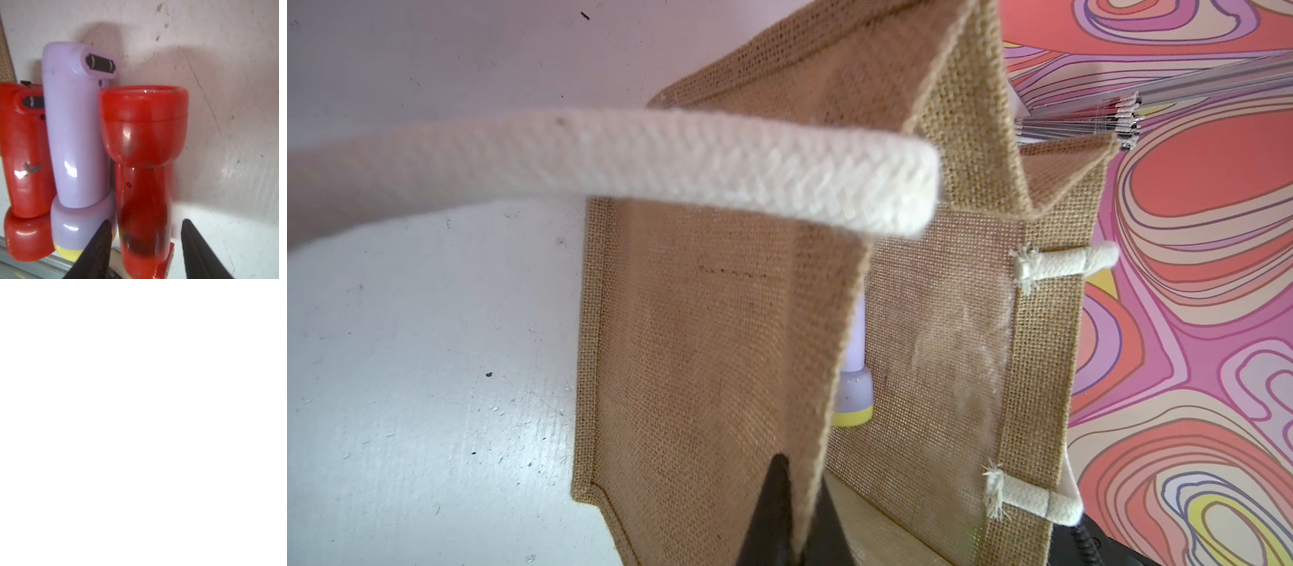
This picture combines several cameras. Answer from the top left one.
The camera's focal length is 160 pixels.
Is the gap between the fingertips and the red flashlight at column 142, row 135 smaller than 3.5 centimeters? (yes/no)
No.

